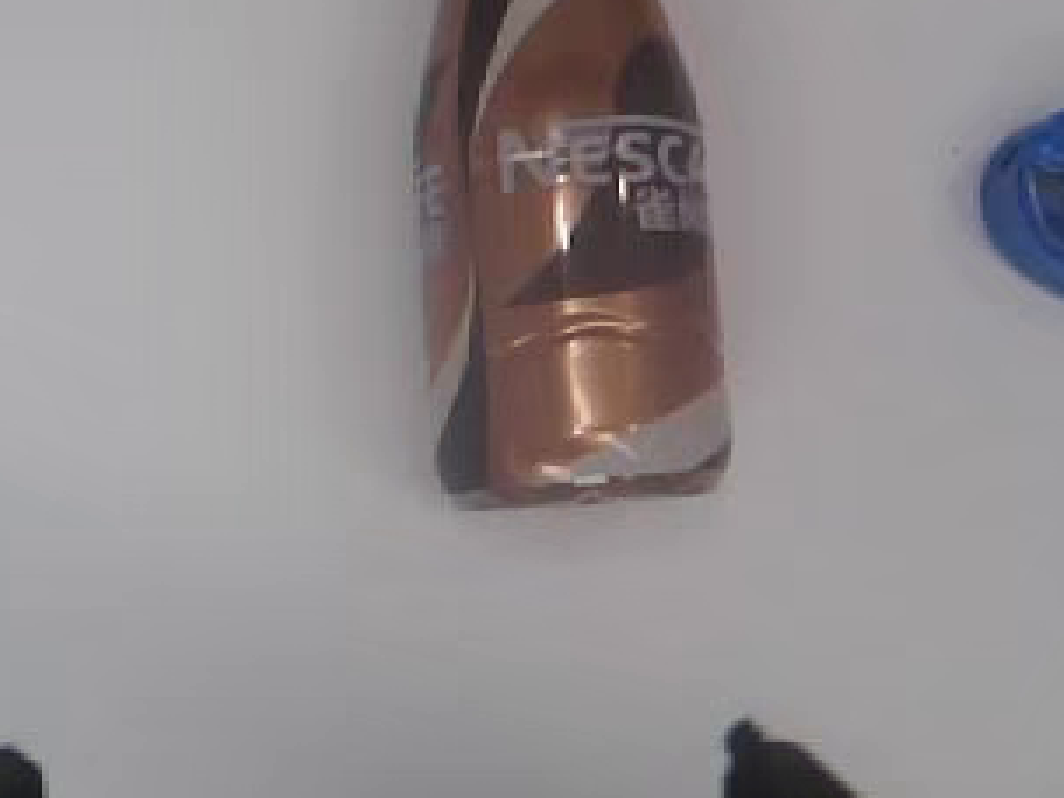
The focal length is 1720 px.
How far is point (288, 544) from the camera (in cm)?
36.6
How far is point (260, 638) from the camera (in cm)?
36.5
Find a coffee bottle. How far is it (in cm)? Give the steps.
Position in the image: (561, 141)
Opposite edges: (420, 92), (682, 67)
Size in the image = √((682 − 420)² + (92 − 67)²) = 263 px
Real size ≈ 5.0 cm
Depth = focal length × real size ÷ size in the image = 1720 × 5.0 ÷ 263 = 32.7 cm
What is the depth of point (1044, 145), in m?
0.359
